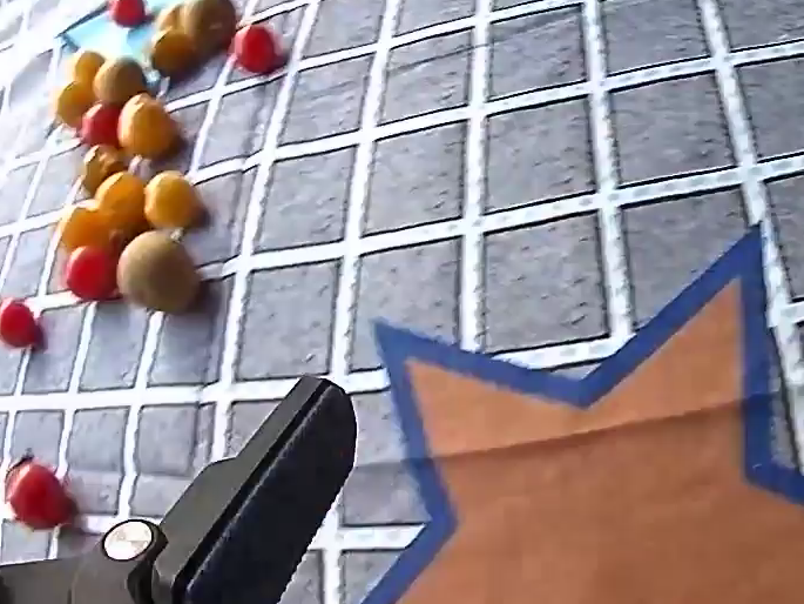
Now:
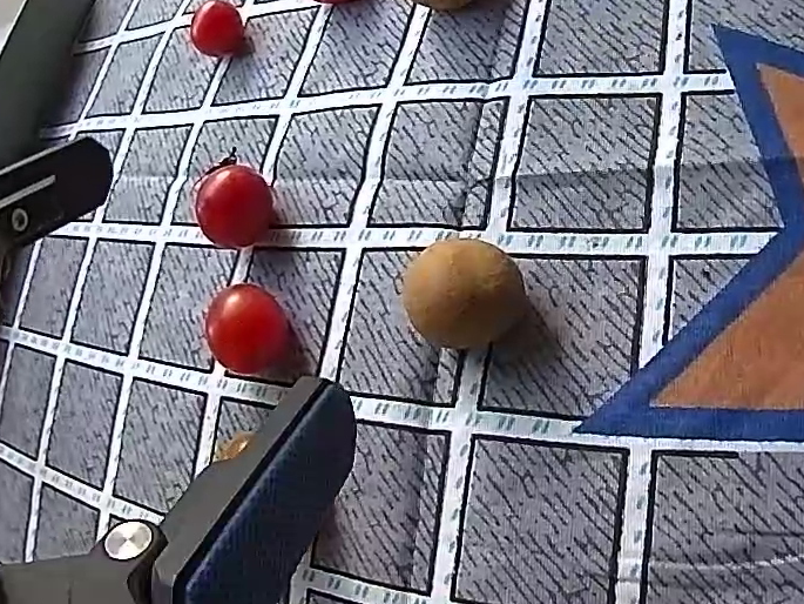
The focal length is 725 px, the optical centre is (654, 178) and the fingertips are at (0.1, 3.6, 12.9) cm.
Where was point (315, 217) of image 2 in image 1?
[96, 506]
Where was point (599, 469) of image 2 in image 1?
out of view
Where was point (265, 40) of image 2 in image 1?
[54, 333]
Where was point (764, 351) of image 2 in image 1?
out of view
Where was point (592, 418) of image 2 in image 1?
out of view
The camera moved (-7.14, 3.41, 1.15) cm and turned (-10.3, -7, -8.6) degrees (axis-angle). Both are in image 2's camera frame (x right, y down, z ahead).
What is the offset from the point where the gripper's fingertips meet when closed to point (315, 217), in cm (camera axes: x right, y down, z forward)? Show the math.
Match in image 1: (96, 506)
Lens distortion: too large to triangulate
Depth by eye: about 17.8 cm
Right of the camera: about -9.0 cm
Down from the camera: about 1.0 cm
From the fingertips = (right, down, depth) - fingertips = (-9.0, 1.0, 17.8) - (0.1, 3.6, 12.9) = (-9.1, -2.6, 4.9) cm
Between the fingers? no
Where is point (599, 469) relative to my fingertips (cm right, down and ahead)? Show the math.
Match in image 1: out of view, so can't triangulate
Depth by eye: about 13.9 cm
Right of the camera: about -1.1 cm
Down from the camera: about 5.9 cm
From the fingertips = (right, down, depth) - fingertips = (-1.1, 5.9, 13.9) - (0.1, 3.6, 12.9) = (-1.2, 2.3, 1.0) cm
Between the fingers? no
